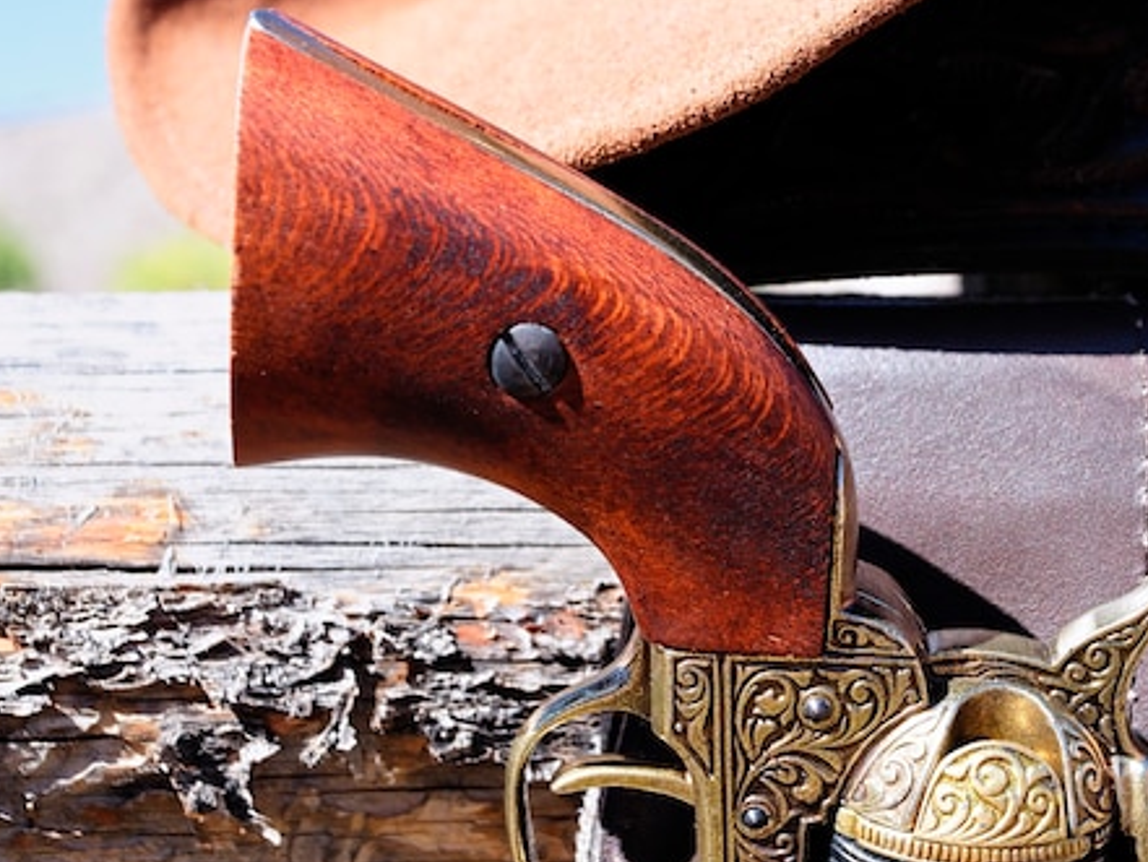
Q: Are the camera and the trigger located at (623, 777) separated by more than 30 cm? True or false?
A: true
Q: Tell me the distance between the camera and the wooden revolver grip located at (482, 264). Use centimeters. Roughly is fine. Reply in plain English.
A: It's roughly 38 cm from the lens.
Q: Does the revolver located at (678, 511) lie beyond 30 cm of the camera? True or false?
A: true
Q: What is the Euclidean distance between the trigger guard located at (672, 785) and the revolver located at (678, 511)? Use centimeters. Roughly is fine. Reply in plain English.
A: I get 4 cm.
